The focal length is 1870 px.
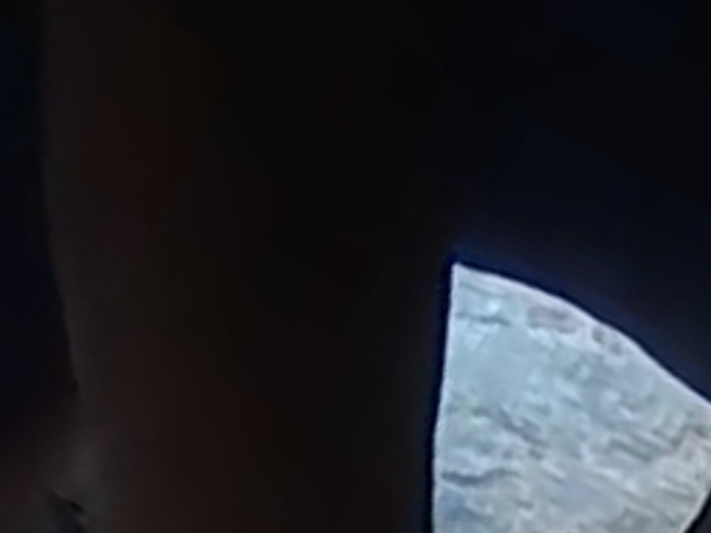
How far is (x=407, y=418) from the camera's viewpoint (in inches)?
14.19

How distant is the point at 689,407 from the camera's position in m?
0.75

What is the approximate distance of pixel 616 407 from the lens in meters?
0.75

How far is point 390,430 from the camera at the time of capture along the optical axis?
0.36m

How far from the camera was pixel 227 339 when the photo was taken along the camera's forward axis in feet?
1.10

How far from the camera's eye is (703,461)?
0.73 meters

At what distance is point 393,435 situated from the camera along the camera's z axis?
1.169 ft

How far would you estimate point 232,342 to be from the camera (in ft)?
1.10
